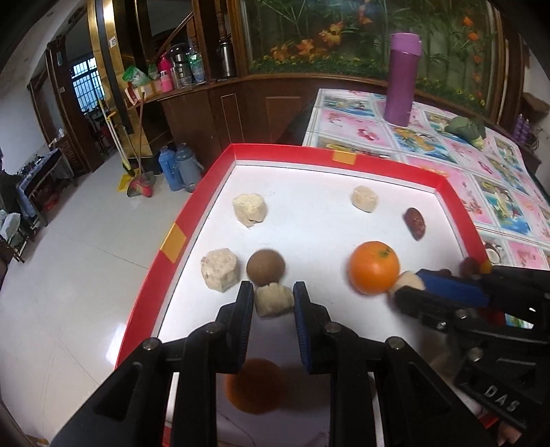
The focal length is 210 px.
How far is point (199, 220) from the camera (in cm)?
17.2
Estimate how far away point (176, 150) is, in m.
1.39
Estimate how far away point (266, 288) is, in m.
0.12
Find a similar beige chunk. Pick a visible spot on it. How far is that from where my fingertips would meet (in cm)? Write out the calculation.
Where the fingertips would meet: pixel (272, 288), depth: about 13.1 cm
Similar beige chunk: pixel (220, 264), depth: about 13.1 cm
Forward = object depth - fingertip depth = 13.1 - 13.1 = 0.0 cm
Right of the fingertips: about -3.3 cm
Down from the fingertips: about -1.4 cm
Straight-line distance = sqrt(forward^2 + right^2 + down^2) = sqrt(0.0^2 + (-3.3)^2 + (-1.4)^2) = 3.6 cm
